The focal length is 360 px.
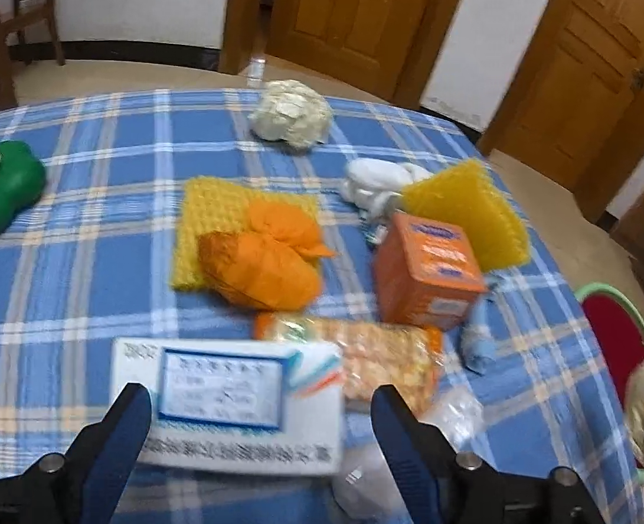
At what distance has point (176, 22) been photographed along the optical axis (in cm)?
140.2

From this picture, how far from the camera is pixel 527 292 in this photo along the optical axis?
0.845ft

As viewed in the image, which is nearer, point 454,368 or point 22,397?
point 22,397

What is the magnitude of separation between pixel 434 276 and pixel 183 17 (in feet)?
6.03

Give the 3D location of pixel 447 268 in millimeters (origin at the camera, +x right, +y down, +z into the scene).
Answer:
(64, 2, 177)

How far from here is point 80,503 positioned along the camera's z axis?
49mm

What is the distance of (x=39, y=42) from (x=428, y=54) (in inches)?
83.10

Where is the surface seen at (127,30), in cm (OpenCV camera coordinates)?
(-94.1, -124.6, 141.0)

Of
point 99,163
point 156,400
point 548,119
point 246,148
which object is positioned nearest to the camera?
point 156,400

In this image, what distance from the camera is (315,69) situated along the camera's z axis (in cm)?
183.5

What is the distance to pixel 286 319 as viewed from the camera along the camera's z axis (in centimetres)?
16.2

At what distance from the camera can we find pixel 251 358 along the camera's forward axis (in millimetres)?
127

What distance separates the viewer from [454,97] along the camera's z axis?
5.041ft

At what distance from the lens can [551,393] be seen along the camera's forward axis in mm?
202

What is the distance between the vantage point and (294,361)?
129 mm

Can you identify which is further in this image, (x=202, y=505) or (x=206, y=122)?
(x=206, y=122)

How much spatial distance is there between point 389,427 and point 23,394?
0.530ft

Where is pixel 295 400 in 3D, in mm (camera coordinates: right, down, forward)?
(-9, 50, 124)

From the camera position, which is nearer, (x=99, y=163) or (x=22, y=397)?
(x=22, y=397)

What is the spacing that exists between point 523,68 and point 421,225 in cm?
171.2

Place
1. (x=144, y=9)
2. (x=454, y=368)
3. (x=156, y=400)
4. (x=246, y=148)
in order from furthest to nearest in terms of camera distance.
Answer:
1. (x=144, y=9)
2. (x=246, y=148)
3. (x=454, y=368)
4. (x=156, y=400)

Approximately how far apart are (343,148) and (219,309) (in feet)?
0.63

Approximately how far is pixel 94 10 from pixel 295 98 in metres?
1.96
